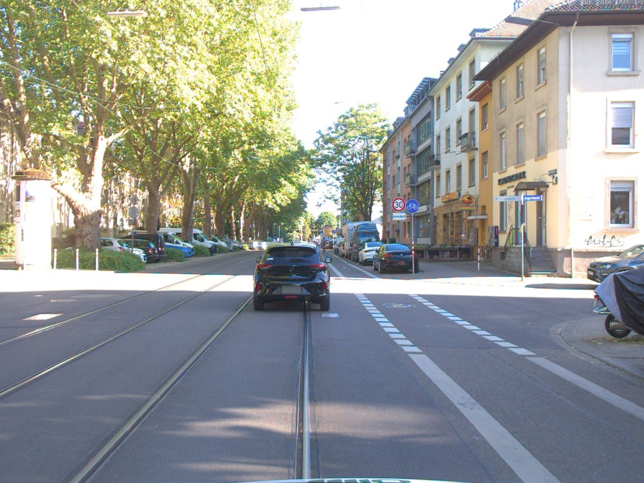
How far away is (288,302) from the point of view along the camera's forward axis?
44.2ft

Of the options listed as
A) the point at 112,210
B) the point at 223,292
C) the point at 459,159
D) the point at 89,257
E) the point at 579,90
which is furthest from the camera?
the point at 112,210

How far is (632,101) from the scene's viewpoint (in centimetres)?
2574

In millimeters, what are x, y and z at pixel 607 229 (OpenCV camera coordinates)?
(11389, -445, 25824)

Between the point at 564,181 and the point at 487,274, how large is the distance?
4.72m

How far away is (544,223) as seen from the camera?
28241 mm

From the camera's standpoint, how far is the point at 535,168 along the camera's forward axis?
93.9ft

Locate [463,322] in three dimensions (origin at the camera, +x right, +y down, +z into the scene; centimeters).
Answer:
(282, 154, 1301)

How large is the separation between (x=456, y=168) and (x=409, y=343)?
38.8m

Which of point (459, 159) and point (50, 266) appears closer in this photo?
point (50, 266)

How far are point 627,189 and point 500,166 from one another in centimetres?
852

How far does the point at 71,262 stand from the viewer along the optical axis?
3058 cm

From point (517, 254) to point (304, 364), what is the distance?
20963mm

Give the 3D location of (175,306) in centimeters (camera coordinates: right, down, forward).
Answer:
(-343, 145, 1526)

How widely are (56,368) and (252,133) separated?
129 ft

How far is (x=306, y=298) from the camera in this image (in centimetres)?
1375

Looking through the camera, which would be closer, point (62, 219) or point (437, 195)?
point (437, 195)

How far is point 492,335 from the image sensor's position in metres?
11.1

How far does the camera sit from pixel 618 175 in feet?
84.7

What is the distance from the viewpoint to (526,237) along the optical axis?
29637 millimetres

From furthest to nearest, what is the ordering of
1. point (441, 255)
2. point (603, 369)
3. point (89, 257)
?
point (441, 255), point (89, 257), point (603, 369)

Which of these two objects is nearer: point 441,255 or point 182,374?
point 182,374

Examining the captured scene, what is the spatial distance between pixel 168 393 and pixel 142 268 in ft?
88.7
